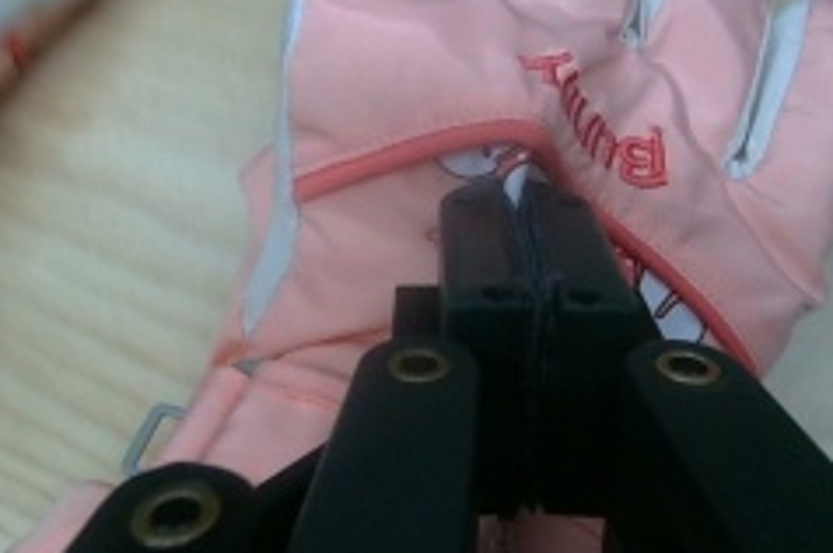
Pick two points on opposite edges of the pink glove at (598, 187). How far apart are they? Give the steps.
Actual size ≈ 9.1 cm
Edge pixels: (283, 104), (827, 249)
Size in pixels = √((827 − 283)² + (249 − 104)²) = 563 px
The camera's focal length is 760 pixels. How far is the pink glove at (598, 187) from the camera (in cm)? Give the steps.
Distance from the camera = focal length × actual size / size in pixels = 760 × 9.1 / 563 = 12.3 cm
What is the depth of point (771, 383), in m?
0.148
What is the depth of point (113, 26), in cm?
20.0
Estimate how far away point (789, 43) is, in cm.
13.9
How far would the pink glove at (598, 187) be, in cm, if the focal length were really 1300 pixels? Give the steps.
Distance from the camera = focal length × actual size / size in pixels = 1300 × 9.1 / 563 = 21.0 cm
